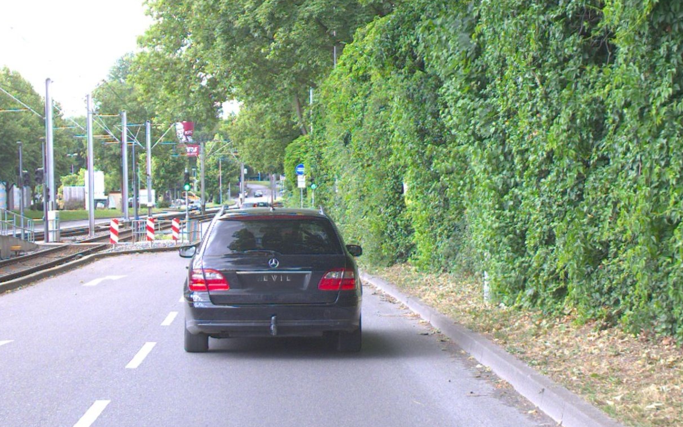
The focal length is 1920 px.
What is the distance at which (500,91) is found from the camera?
22710mm

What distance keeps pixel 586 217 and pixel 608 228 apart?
101 cm

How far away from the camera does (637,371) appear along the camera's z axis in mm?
15018

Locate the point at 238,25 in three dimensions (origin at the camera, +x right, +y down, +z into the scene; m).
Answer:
(-2.97, -5.39, 55.38)

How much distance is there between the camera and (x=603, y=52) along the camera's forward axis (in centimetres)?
1700

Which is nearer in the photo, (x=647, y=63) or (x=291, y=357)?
(x=647, y=63)

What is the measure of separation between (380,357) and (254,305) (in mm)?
1690

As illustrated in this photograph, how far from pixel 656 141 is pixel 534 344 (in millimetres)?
3616

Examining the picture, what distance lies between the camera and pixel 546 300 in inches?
850

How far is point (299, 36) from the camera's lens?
205 ft

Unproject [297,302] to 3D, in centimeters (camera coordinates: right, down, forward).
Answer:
(-42, 84, 1818)

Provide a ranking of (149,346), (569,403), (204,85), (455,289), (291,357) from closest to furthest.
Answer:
(569,403)
(291,357)
(149,346)
(455,289)
(204,85)

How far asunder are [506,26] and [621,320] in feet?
12.5

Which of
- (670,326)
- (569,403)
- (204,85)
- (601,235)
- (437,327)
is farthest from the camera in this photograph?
(204,85)

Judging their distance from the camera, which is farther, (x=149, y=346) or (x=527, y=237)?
(x=527, y=237)

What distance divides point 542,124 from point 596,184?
3.40 feet

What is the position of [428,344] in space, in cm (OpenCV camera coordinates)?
(94, 140, 2067)

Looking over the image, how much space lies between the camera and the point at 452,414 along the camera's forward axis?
14.2 meters

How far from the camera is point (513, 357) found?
1726 cm

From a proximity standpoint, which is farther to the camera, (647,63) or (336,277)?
(336,277)

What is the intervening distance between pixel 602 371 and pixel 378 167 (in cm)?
2681

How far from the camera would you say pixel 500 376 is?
1706 centimetres

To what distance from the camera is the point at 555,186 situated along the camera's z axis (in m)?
20.6
